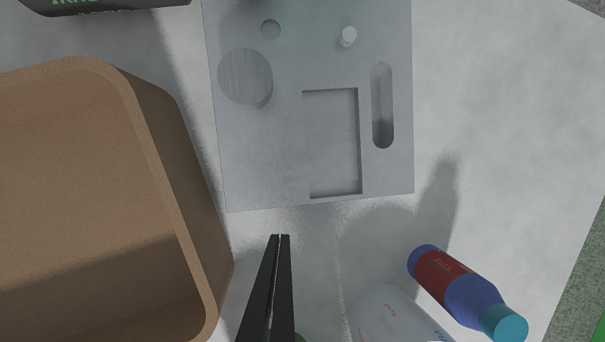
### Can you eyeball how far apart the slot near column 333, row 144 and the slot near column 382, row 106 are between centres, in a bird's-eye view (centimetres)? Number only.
5.9

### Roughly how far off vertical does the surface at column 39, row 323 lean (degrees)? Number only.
90

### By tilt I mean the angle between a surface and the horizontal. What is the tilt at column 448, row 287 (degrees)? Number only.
89

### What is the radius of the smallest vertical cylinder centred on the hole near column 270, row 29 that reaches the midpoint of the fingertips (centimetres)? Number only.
14.7

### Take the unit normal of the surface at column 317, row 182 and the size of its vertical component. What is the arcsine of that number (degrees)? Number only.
90

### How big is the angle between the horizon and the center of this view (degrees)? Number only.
81

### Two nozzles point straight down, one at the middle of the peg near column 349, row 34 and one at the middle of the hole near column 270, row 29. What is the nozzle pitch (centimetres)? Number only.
6.7

